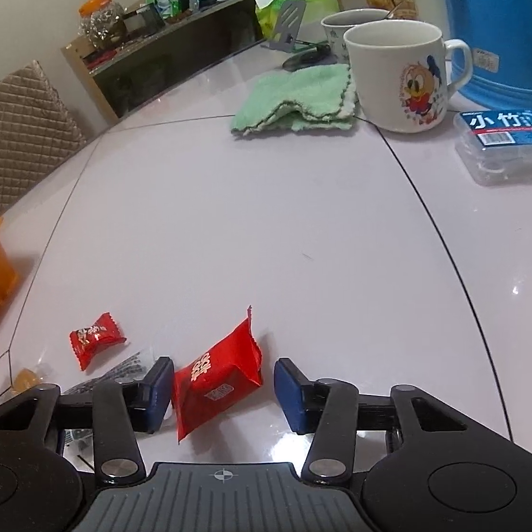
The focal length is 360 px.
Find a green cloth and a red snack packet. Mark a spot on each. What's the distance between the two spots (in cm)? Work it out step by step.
Green cloth: pixel (317, 96), depth ≈ 29.5 cm
Red snack packet: pixel (227, 372), depth ≈ 15.9 cm
Offset across the image ≈ 23.1 cm
Depth offset = 29.5 - 15.9 = 13.6 cm
Straight-line distance = sqrt(offset across the image^2 + depth offset^2) = sqrt(23.1^2 + 13.6^2) = 26.8 cm
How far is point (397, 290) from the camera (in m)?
0.185
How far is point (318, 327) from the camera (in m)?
0.193
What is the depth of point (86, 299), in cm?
28.7
